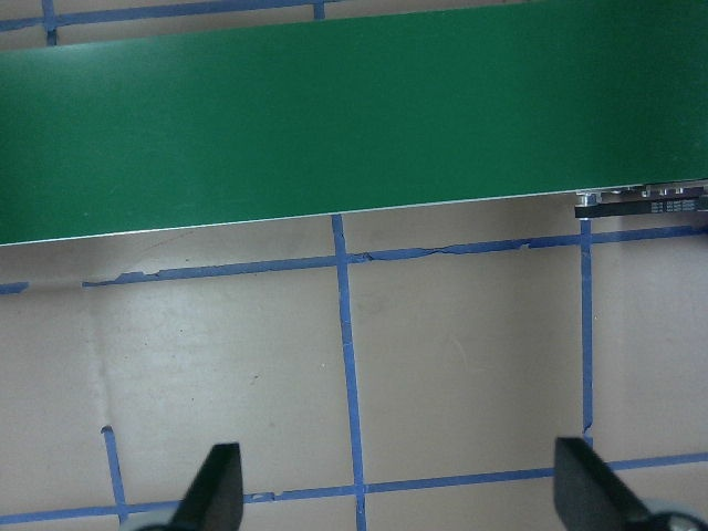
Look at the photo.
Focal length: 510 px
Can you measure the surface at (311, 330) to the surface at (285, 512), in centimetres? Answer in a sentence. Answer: From the surface at (311, 330) to the surface at (285, 512) it is 19.8 cm.
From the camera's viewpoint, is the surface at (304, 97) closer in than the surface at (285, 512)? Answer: yes
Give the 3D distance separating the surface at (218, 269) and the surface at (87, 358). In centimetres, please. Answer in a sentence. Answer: A straight line from the surface at (218, 269) to the surface at (87, 358) would be 15.8 cm long.
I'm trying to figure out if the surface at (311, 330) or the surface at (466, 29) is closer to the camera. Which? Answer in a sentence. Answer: Of the surface at (311, 330) and the surface at (466, 29), nearest the camera position is the surface at (466, 29).
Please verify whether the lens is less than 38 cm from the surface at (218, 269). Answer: no
